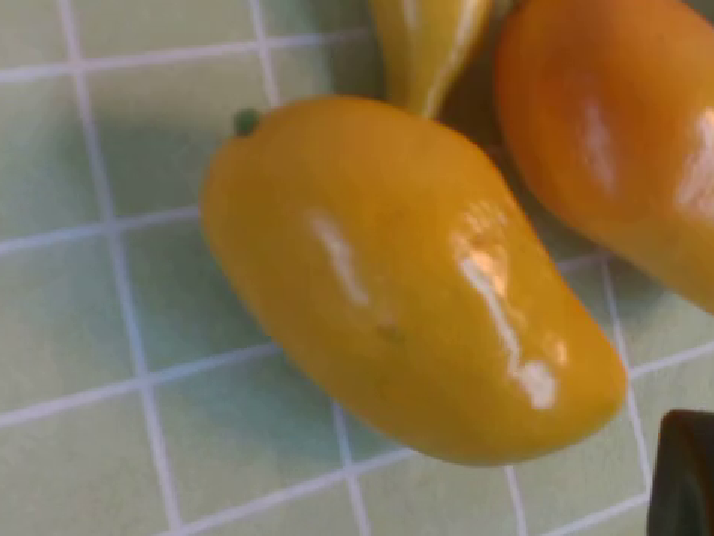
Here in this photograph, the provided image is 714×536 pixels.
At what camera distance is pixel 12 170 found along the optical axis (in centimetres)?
24.1

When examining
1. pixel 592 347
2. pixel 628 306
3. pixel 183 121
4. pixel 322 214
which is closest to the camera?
pixel 322 214

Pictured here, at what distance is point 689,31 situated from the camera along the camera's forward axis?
0.825ft

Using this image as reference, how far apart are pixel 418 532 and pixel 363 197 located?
0.381 feet

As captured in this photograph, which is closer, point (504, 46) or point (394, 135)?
point (394, 135)

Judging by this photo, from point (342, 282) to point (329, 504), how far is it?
84 millimetres

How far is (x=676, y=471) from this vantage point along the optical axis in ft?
0.335

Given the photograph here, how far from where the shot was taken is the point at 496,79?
0.274 m

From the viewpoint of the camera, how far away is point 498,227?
22.2 cm

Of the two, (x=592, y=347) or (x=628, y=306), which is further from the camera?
(x=628, y=306)

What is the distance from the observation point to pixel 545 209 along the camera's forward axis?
0.968ft

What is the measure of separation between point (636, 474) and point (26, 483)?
191 mm

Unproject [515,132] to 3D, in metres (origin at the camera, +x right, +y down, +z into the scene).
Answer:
(0.046, -0.040, 0.266)

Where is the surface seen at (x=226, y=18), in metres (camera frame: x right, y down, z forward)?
(-0.037, -0.071, 0.265)

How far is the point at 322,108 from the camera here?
0.724 feet

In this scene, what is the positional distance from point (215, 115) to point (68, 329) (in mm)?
72

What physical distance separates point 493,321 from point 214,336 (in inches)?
3.26

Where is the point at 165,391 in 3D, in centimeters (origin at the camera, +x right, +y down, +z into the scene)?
(-5.2, 3.4, 25.1)

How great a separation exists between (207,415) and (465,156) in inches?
3.97

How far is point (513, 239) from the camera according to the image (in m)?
0.225

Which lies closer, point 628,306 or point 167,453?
point 167,453

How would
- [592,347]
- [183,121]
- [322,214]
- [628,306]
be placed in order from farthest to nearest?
[628,306], [183,121], [592,347], [322,214]

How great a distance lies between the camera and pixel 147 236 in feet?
0.826
